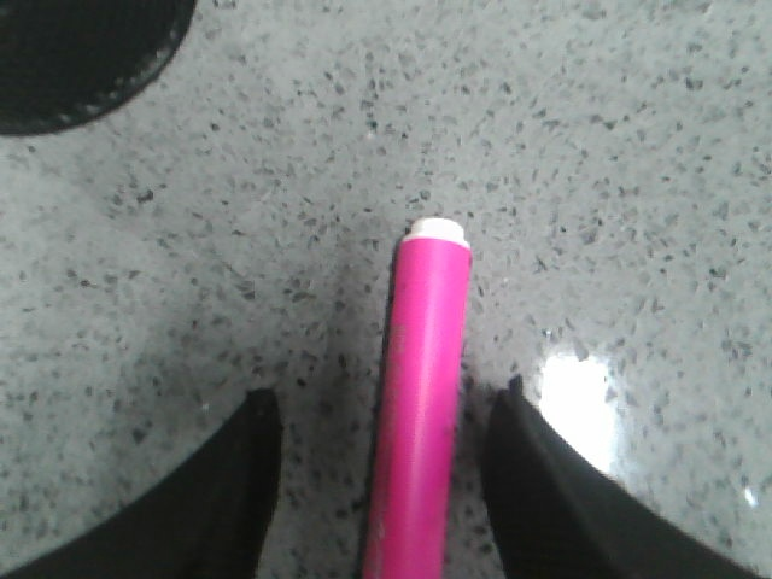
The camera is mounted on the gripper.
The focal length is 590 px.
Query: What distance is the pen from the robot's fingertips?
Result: I estimate 0.9 centimeters.
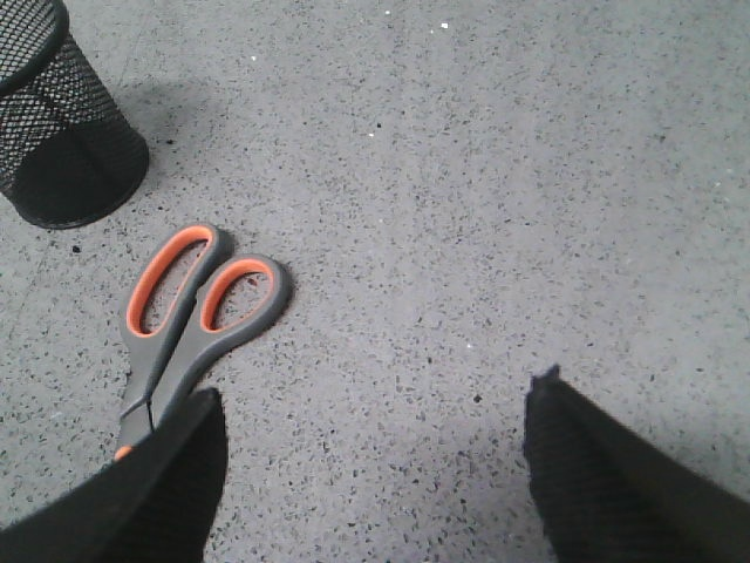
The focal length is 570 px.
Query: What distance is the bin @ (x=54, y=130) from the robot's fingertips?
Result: I estimate 24.8 centimeters.
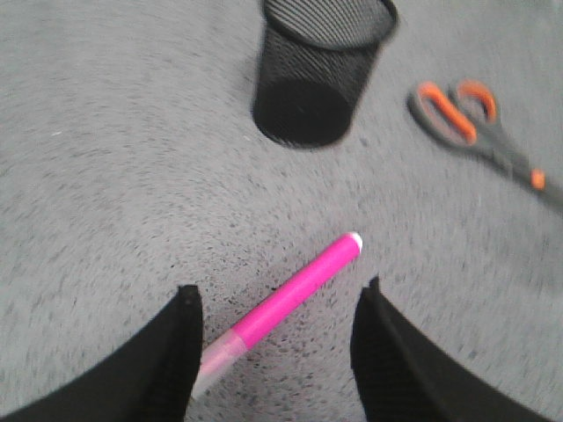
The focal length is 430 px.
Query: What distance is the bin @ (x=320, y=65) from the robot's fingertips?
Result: I estimate 18.3 centimeters.
